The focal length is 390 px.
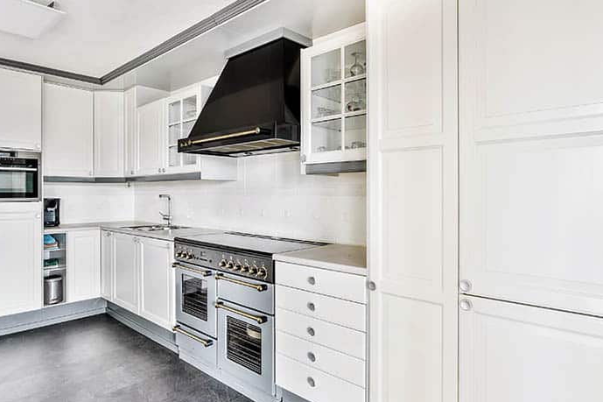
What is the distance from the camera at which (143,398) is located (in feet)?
8.37

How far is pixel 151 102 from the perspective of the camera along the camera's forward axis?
397 cm

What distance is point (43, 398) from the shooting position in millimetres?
2552

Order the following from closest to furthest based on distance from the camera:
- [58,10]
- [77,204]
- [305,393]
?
[305,393] < [58,10] < [77,204]

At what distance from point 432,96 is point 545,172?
536 mm

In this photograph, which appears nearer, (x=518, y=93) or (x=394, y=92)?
(x=518, y=93)

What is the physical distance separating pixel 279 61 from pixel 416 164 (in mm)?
1431

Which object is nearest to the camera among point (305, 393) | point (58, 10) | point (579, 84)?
point (579, 84)

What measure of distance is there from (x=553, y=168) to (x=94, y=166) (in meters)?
4.45

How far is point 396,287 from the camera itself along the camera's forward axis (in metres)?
1.74

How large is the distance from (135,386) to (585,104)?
9.82ft

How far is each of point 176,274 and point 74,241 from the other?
1636 millimetres

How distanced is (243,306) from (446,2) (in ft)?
6.63

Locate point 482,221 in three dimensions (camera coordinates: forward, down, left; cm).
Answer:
(147, 8, -69)

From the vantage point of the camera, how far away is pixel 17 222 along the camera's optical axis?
12.0 ft

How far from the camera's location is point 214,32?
282 cm

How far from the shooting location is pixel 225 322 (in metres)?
2.68

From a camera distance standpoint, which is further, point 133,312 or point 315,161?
point 133,312

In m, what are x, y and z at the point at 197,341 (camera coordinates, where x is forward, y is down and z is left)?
(2.88, 1.04, 0.77)

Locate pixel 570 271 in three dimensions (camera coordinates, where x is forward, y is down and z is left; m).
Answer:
(1.27, 0.23, -0.89)

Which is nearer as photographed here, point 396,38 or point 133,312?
point 396,38

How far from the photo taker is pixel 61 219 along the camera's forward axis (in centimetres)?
445

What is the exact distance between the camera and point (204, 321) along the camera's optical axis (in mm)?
2852
